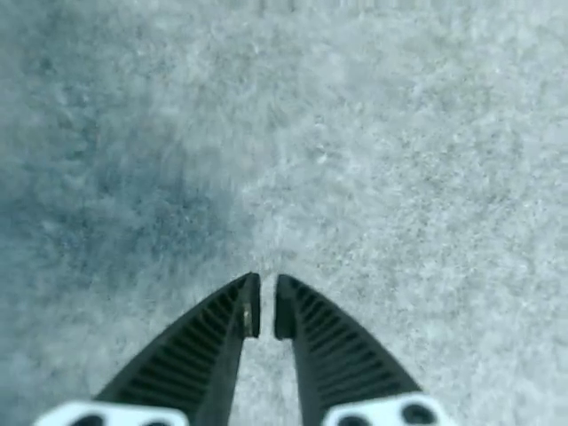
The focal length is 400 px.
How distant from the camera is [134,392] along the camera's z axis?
0.260 ft

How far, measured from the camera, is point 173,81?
16.0 centimetres

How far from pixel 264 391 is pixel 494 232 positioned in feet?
0.383

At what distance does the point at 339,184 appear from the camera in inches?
6.54

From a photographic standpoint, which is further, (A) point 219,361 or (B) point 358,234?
(B) point 358,234

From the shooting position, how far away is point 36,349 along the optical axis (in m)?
0.149

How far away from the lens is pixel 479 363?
168mm

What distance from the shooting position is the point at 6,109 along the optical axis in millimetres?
152

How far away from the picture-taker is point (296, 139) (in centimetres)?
16.5

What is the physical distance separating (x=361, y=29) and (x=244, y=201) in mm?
89

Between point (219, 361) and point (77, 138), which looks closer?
point (219, 361)

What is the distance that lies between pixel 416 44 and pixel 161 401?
166 millimetres

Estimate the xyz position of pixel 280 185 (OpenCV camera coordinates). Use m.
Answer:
(-0.006, -0.012, 0.163)

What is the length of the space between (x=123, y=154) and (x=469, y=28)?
0.514 feet

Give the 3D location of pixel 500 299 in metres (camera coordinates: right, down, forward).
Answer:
(0.088, 0.037, 0.171)

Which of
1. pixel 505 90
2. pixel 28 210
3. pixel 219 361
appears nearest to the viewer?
pixel 219 361

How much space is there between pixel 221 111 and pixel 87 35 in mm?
59

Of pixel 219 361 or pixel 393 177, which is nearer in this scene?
pixel 219 361

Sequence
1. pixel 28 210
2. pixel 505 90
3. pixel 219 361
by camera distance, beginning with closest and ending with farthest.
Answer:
pixel 219 361 < pixel 28 210 < pixel 505 90

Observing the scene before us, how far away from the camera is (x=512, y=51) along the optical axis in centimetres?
17.9

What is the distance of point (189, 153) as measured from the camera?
0.159 meters

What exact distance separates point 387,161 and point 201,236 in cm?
8.3

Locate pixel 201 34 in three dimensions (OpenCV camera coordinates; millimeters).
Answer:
(-38, -73, 163)
